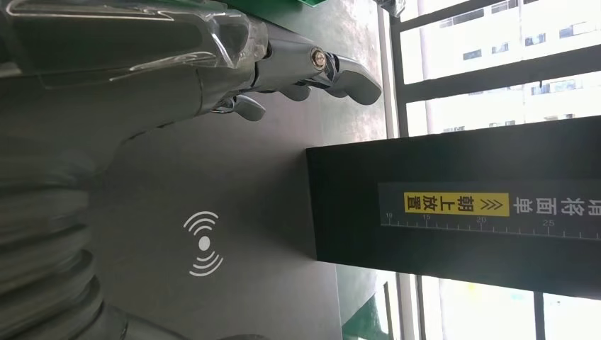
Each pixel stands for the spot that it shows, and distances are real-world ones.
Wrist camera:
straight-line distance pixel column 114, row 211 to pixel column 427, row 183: 26.1 centimeters
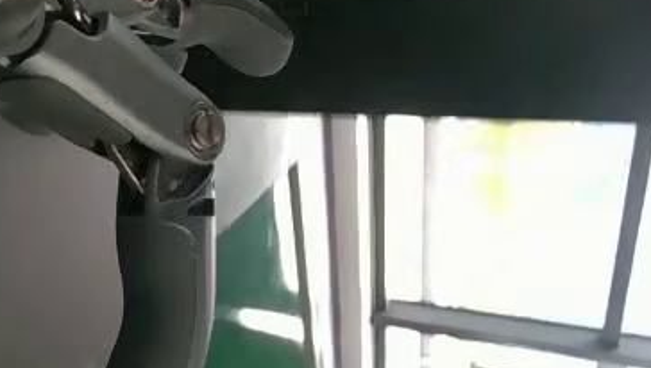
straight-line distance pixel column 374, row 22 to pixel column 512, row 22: 4.8 centimeters
